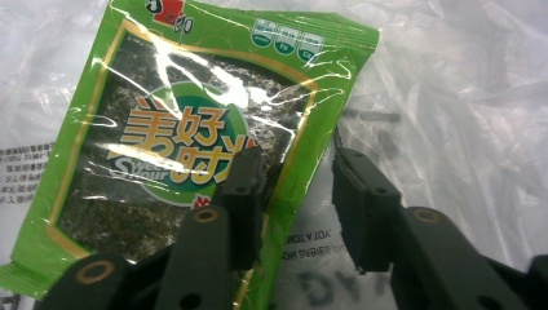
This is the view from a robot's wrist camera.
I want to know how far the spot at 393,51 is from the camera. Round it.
It's roughly 12cm from the lens.
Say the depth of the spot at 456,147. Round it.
The camera is 12cm from the spot at 456,147.
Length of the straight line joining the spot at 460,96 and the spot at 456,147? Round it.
Somewhere around 2cm.
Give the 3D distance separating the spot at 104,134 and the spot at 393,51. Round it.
Straight line: 13cm.
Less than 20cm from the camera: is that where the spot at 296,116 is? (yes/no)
Yes
